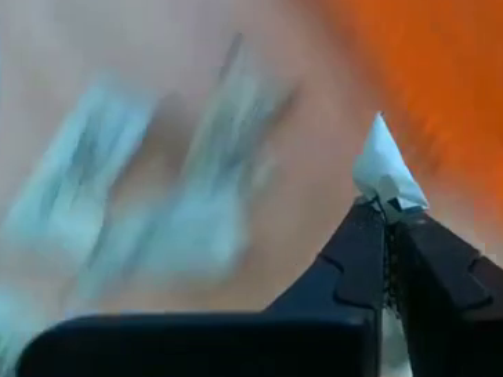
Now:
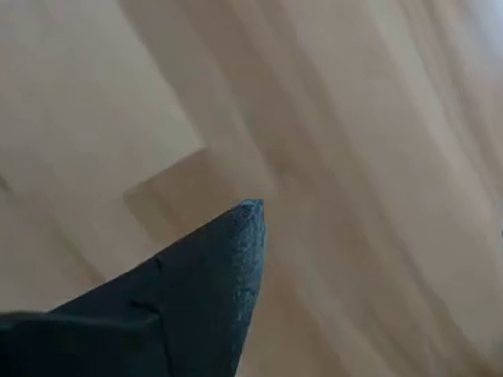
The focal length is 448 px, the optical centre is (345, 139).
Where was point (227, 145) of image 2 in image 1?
out of view
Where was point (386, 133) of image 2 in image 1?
out of view
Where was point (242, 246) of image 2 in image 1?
on the gripper
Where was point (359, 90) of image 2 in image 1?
out of view
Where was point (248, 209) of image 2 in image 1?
on the gripper
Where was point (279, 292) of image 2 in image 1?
out of view
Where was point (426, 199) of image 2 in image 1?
out of view
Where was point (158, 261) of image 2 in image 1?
on the gripper
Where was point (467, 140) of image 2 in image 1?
out of view
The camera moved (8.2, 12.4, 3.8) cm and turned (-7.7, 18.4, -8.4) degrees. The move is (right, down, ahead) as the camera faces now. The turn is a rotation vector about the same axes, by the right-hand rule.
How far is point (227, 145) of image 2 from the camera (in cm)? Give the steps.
Match in image 1: out of view, so can't triangulate
Estimated depth ≈ 16.3 cm
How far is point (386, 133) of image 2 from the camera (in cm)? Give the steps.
Match in image 1: out of view, so can't triangulate
Estimated depth ≈ 19.2 cm
